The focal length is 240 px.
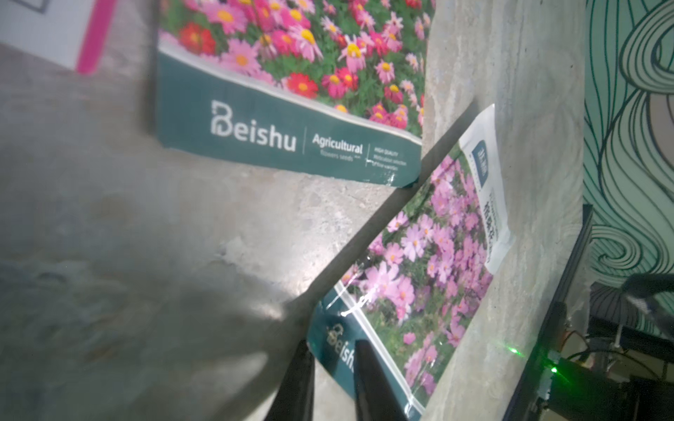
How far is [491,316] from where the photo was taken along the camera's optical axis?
0.691ft

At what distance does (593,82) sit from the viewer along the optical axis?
1.137 ft

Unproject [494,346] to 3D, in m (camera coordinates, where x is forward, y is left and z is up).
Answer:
(0.223, -0.153, -0.118)

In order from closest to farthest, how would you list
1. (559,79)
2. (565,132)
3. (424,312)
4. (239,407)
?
1. (239,407)
2. (424,312)
3. (559,79)
4. (565,132)

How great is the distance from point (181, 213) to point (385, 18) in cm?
10.8

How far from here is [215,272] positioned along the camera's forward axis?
0.252 feet

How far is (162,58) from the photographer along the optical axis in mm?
61

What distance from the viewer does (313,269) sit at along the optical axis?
0.098 metres

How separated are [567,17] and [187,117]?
0.372 meters

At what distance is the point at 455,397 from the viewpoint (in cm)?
18.7

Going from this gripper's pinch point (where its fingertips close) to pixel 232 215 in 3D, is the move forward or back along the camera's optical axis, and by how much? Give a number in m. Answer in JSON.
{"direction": "back", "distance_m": 0.018}

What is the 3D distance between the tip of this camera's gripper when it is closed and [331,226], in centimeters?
4.5

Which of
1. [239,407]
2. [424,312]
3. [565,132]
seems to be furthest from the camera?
[565,132]

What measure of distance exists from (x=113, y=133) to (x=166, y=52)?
0.077 feet

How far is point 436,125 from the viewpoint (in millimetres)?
133

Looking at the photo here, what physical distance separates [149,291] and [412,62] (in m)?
0.133

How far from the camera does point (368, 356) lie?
8.0 cm

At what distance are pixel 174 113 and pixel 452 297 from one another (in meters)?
0.172

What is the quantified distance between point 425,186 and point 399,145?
0.029m

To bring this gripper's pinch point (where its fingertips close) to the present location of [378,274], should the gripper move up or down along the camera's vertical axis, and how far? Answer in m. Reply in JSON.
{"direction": "up", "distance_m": 0.023}

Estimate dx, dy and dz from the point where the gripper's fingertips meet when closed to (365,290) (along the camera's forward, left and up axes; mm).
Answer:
(15, -15, 17)

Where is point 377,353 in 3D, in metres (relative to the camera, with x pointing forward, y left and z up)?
(0.119, -0.023, -0.066)

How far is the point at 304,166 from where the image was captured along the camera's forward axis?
8.7 cm

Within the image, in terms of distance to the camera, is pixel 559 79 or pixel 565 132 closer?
pixel 559 79

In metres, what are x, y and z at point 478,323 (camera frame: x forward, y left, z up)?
(0.195, -0.121, -0.086)

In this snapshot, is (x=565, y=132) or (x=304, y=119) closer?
(x=304, y=119)

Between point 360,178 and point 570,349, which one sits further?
point 570,349
